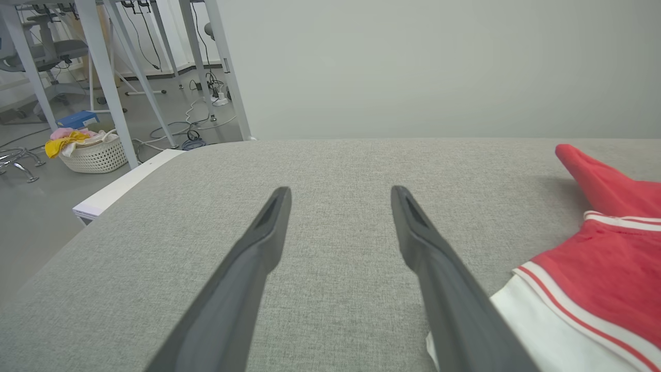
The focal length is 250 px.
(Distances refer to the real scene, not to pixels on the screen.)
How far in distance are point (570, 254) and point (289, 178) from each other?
278 mm

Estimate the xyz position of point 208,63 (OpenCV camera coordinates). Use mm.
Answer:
(-1176, -1105, 2395)

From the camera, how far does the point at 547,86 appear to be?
1.797 feet

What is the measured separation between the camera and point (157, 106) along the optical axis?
1174mm

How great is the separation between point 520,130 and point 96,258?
0.82 metres

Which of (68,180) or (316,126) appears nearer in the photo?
(316,126)

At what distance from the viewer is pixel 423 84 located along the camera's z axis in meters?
0.58

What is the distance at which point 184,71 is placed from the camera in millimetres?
2630

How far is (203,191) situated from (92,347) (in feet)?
0.60

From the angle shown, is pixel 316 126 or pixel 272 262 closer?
pixel 272 262

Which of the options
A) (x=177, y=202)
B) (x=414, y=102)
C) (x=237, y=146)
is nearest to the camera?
(x=177, y=202)

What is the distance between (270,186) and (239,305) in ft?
0.84

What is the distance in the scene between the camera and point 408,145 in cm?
38.9

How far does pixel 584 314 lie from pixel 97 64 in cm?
122.4

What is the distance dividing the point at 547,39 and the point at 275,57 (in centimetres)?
58.0

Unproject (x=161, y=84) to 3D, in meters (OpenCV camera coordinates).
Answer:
(-1.623, -0.893, 2.370)

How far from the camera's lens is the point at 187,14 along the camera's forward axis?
1194 mm

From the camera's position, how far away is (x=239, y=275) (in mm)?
67

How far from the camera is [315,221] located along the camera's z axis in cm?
25.6

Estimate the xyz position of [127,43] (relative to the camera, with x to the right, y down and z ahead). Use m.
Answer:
(-0.856, -0.569, 1.024)

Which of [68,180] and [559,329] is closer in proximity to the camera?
[559,329]

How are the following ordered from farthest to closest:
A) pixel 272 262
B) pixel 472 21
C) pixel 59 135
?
pixel 59 135 > pixel 472 21 > pixel 272 262

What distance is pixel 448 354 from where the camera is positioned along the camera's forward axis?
56mm
